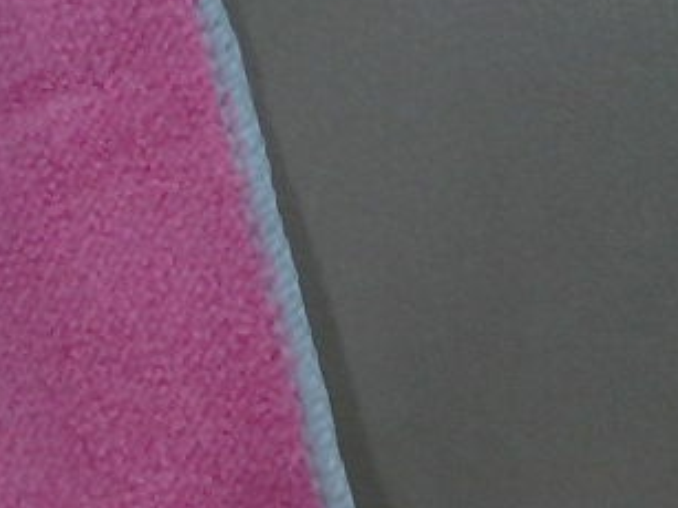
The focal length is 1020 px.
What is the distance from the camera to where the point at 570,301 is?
0.161 m

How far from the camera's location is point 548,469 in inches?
6.38

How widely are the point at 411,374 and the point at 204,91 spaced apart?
5.7 cm

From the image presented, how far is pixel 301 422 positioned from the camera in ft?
0.536

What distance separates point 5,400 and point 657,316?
0.105 meters

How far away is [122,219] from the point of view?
0.167m

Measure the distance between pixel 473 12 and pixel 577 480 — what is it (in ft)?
0.242

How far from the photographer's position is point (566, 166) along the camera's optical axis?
6.36 inches

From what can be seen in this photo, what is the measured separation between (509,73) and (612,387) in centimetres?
5.0

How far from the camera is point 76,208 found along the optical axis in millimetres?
168

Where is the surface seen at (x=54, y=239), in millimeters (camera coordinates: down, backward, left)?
(-2, -168, 48)

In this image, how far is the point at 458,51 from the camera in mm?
163

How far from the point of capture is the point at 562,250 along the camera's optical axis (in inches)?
6.36

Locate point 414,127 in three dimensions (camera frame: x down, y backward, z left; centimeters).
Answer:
(-2.0, -16.4, -1.2)

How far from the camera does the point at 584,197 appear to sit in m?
0.161

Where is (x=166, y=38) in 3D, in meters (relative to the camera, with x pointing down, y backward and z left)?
(-0.036, -0.167, 0.028)

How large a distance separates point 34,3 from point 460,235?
0.081 meters

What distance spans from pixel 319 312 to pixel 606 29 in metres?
0.061
